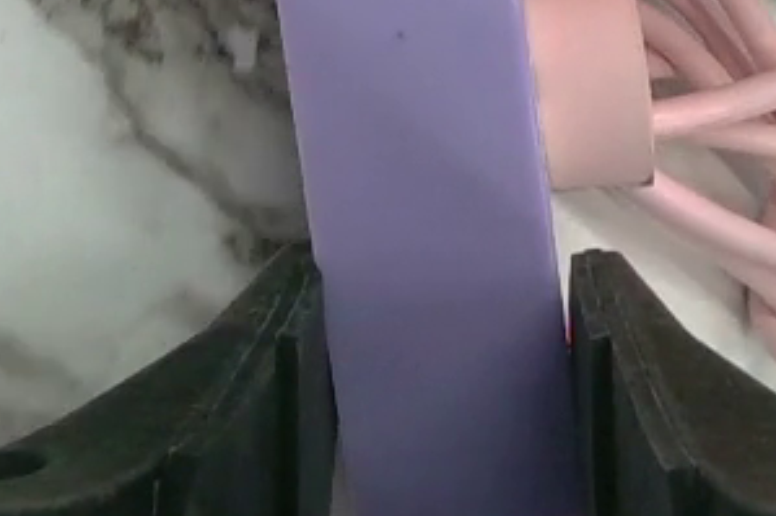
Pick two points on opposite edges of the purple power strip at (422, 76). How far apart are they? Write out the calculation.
True size ≈ 2.9 cm
Edge pixels: (295, 95), (526, 62)
Apparent size = √((526 − 295)² + (95 − 62)²) = 233 px
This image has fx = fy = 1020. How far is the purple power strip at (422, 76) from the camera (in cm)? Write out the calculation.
Depth = focal length × true size ÷ apparent size = 1020 × 2.9 ÷ 233 = 12.7 cm
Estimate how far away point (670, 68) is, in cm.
21.2
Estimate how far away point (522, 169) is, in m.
0.126
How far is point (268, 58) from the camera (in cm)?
18.0
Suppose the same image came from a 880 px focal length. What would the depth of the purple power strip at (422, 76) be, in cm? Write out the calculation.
Depth = focal length × true size ÷ apparent size = 880 × 2.9 ÷ 233 = 11.0 cm
